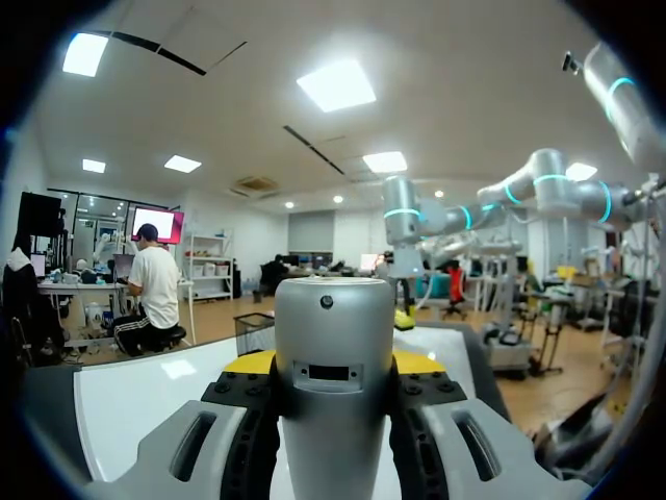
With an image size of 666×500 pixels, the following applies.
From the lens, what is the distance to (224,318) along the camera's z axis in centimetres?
320.2

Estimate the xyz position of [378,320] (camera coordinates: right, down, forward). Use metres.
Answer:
(0.015, 0.023, 0.079)

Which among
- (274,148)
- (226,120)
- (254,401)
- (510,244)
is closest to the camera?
(254,401)

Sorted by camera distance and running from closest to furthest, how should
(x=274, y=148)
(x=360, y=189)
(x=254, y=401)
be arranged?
(x=254, y=401) → (x=274, y=148) → (x=360, y=189)

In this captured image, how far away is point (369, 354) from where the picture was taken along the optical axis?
0.246 feet

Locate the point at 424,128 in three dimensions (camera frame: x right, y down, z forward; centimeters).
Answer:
(106.1, -160.2, 224.8)

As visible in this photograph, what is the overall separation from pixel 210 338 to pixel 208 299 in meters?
2.55

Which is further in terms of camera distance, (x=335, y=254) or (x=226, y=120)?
(x=335, y=254)

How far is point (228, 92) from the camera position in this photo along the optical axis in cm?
154.8

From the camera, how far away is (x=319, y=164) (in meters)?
3.45

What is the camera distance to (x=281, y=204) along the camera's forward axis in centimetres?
544.5

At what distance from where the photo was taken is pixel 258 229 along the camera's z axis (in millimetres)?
5757

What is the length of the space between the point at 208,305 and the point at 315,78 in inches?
168.89

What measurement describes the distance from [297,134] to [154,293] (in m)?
2.44

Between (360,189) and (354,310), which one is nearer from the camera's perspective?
(354,310)

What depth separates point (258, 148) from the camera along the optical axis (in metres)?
2.81

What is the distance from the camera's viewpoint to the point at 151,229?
125.9cm

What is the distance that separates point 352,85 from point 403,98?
57.0 centimetres

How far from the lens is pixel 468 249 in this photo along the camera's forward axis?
1459mm

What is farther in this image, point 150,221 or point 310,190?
point 310,190

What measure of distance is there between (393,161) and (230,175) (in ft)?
9.86

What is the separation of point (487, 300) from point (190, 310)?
515.1 centimetres

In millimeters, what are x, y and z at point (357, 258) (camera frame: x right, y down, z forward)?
(469, 25, 5430)
